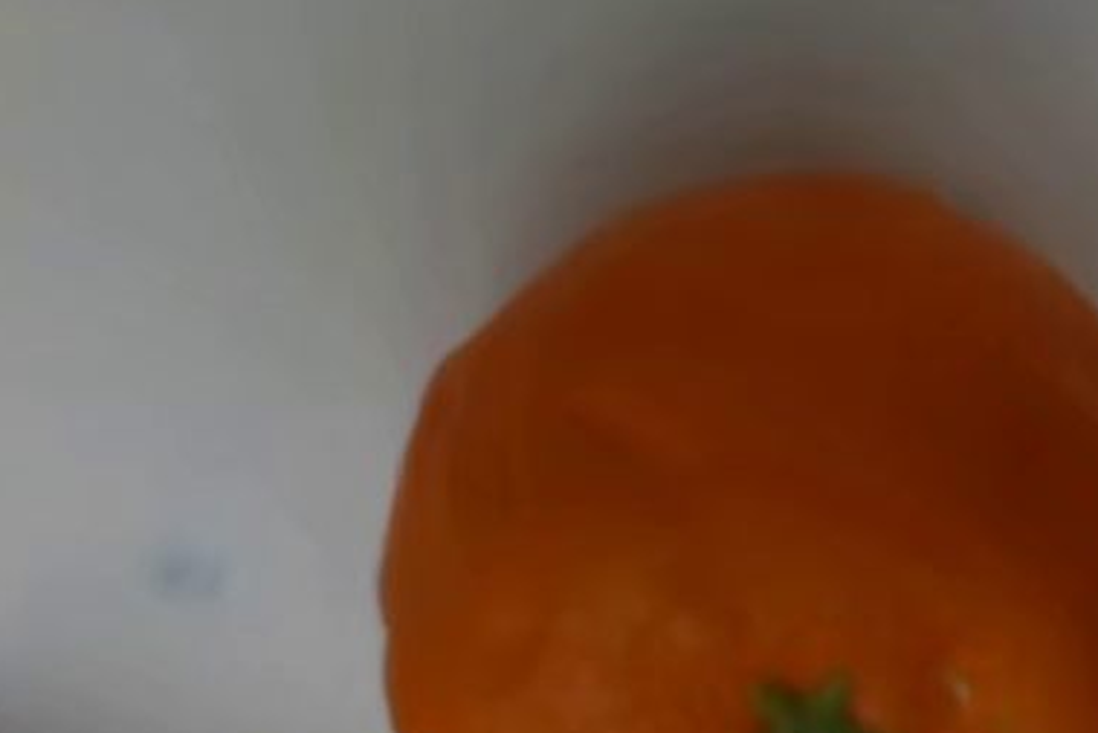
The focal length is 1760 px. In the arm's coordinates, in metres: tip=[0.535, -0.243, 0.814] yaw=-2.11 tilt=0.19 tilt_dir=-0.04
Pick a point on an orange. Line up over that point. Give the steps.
Orange: pixel (801, 543)
Going straight down, the gripper lands at: (639, 491)
Gap right in the picture ≈ 0.012 m
Gap up in the picture ≈ -0.003 m
Picture right, in the arm's axes = (cos(yaw), sin(yaw)) = (cos(-2.11), sin(-2.11)) = (-0.513, -0.858)
Picture up, in the arm's axes = (-sin(yaw), cos(yaw)) = (0.858, -0.513)
Move = gap right × picture right + gap up × picture up = 0.012 × (-0.513, -0.858) + (-0.003) × (0.858, -0.513) = (-0.009, -0.009) m
New position = tip + move = (0.535, -0.243) + (-0.009, -0.009) = (0.526, -0.252) m
Distance to move = √((-0.009)² + (-0.009)²) = 0.013 m
Lined up to begin with (within 0.02 m)? 0.013 < 0.02, so yes
